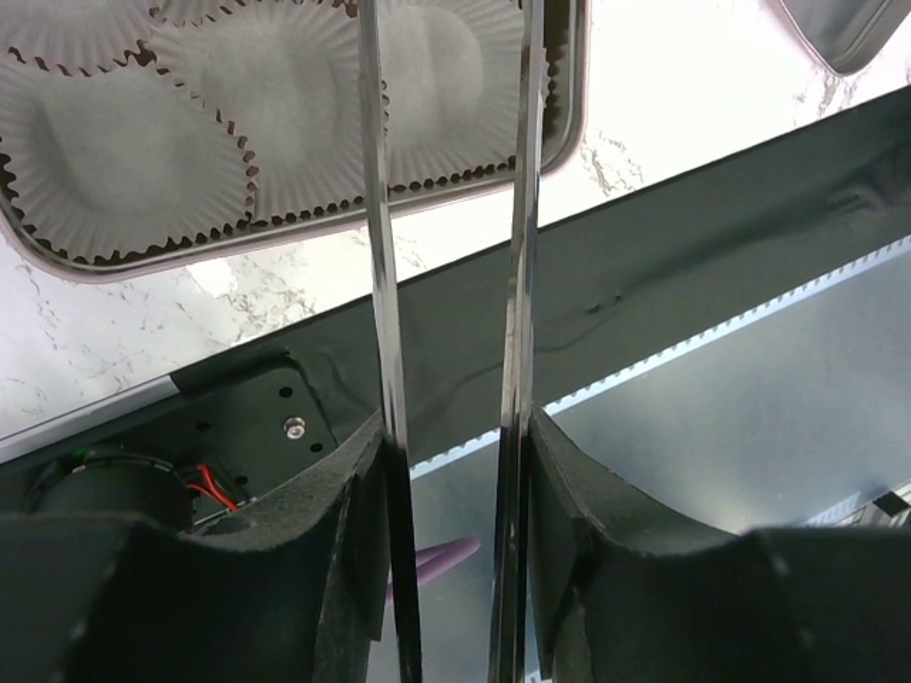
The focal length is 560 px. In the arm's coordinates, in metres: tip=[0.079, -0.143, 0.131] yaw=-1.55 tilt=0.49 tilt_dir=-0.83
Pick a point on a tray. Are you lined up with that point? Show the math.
Tray: pixel (157, 259)
Where the gripper would land: (353, 246)
Offset right in the image ≈ -0.070 m
Offset up in the image ≈ 0.025 m, after correcting for the viewing angle (in raw pixels, the point is below the landing spot)
Image right, in the arm's axes = (cos(yaw), sin(yaw)) = (cos(-1.55), sin(-1.55)) = (0.021, -1.000)
Image up, in the arm's axes = (-sin(yaw), cos(yaw)) = (1.000, 0.021)
Move = offset right × image right + offset up × image up = -0.070 × (0.021, -1.000) + 0.025 × (1.000, 0.021) = (0.024, 0.071) m
Target = tip + move = (0.079, -0.143) + (0.024, 0.071) = (0.103, -0.072) m
Length of the move = √(0.024² + 0.071²) = 0.075 m
Lined up (within 0.02 m)? 0.075 ≥ 0.02, so no
